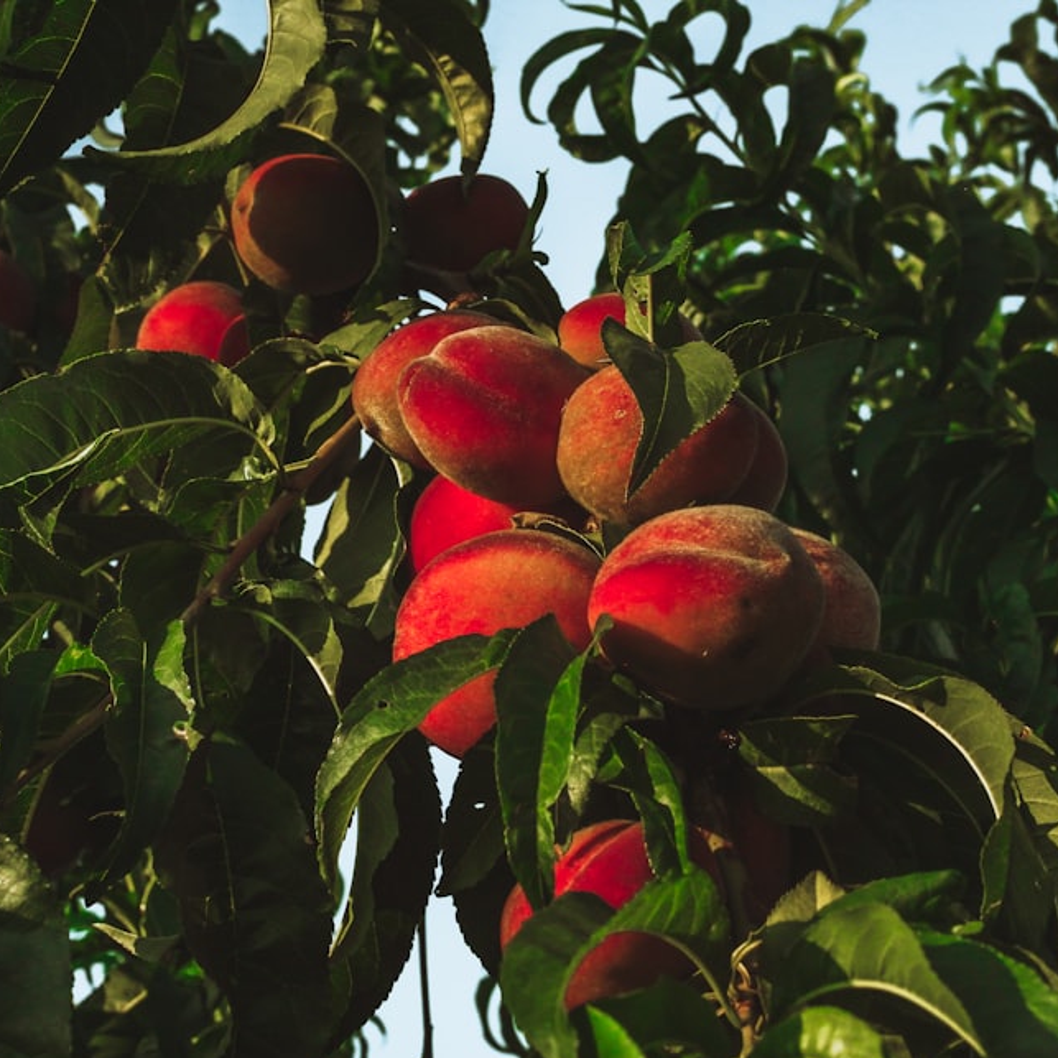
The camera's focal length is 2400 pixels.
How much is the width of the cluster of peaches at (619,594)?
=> ~13.3 cm
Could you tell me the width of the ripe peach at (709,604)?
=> ~6.9 cm
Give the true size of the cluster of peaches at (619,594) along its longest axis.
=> ~20.3 cm
